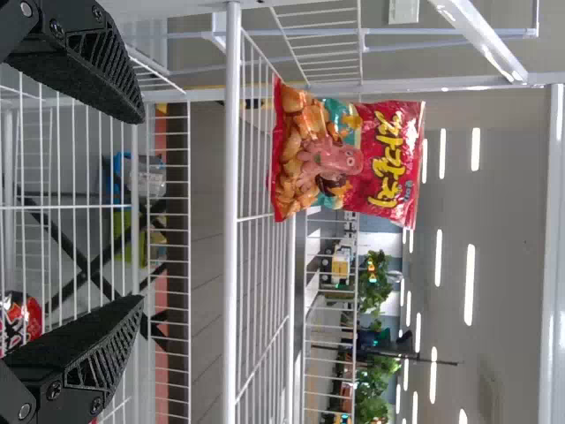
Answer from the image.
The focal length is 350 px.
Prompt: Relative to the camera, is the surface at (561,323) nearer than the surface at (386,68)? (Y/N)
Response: Y

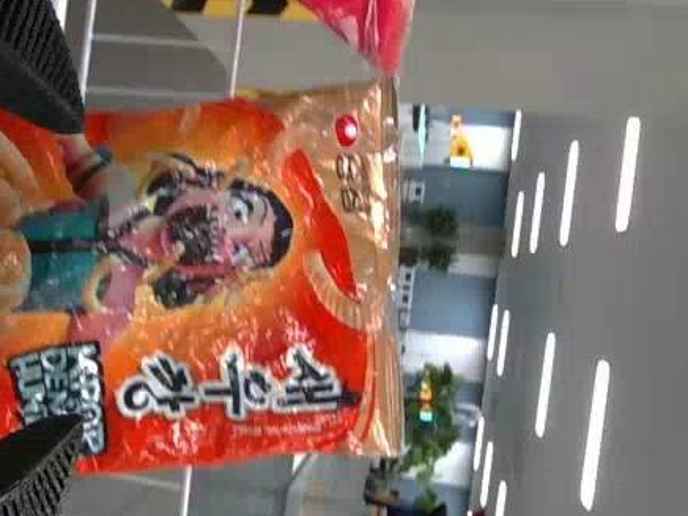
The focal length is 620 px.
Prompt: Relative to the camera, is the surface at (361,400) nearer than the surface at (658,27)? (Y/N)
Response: Y

